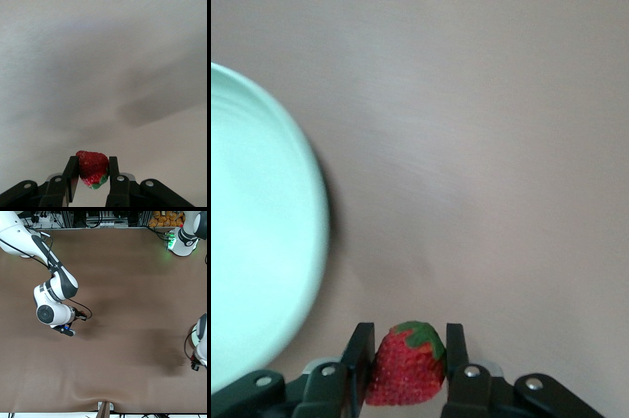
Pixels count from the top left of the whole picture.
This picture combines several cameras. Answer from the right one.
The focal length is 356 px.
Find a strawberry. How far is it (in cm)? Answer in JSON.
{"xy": [405, 363], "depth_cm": 13.8}
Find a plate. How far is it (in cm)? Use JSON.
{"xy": [218, 228], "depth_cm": 22.2}
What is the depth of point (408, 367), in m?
0.14
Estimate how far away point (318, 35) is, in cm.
22.6
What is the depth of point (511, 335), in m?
0.21
